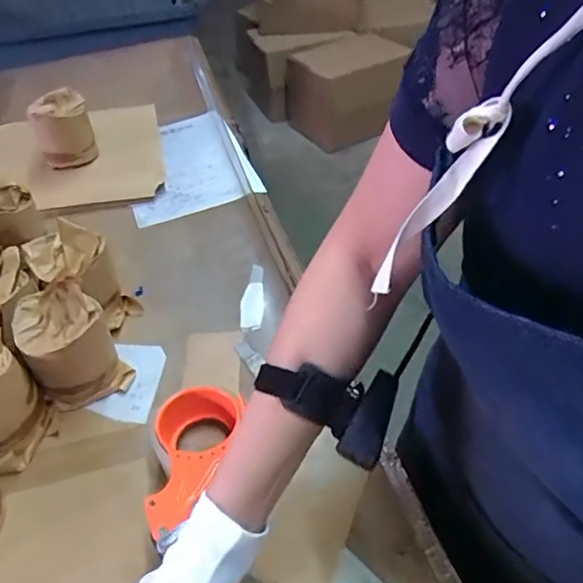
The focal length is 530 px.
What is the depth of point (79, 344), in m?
0.546
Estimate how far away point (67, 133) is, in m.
0.913
